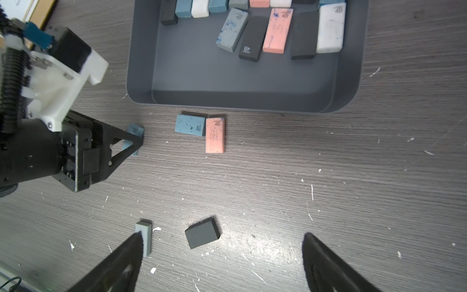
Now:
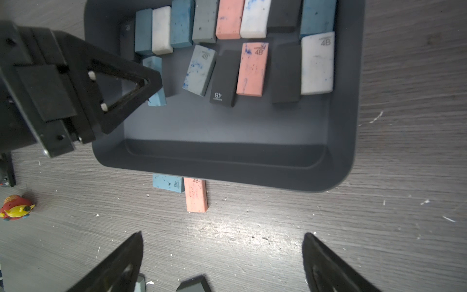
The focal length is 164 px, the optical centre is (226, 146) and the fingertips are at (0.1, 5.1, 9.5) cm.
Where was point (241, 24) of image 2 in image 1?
out of view
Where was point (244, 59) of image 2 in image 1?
[272, 20]
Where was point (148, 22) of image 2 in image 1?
out of view
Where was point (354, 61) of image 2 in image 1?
[360, 26]
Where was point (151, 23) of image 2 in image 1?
out of view
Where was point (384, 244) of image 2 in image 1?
[377, 176]
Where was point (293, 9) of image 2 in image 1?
out of view
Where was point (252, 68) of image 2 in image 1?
[278, 27]
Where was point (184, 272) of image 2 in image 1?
[194, 215]
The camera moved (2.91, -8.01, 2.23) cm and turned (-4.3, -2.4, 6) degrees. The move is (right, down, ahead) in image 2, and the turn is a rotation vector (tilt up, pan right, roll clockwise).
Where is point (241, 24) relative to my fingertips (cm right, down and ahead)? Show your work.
Match in image 1: out of view, so can't triangulate
Estimated depth ≈ 15.7 cm
Right of the camera ≈ 1.5 cm
Down from the camera ≈ -10.9 cm
From the fingertips = (right, down, depth) − fingertips = (1.5, -10.9, 15.7) − (0.1, 5.1, 9.5) = (1.4, -16.0, 6.2) cm
If I closed now, would that point be between the fingertips? no
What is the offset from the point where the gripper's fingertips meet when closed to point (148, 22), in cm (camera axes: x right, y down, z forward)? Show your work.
Match in image 1: out of view, so can't triangulate
Estimated depth ≈ 19.3 cm
Right of the camera ≈ -9.1 cm
Down from the camera ≈ -13.7 cm
From the fingertips = (right, down, depth) − fingertips = (-9.1, -13.7, 19.3) − (0.1, 5.1, 9.5) = (-9.2, -18.8, 9.8) cm
If I closed now, would that point be between the fingertips? no
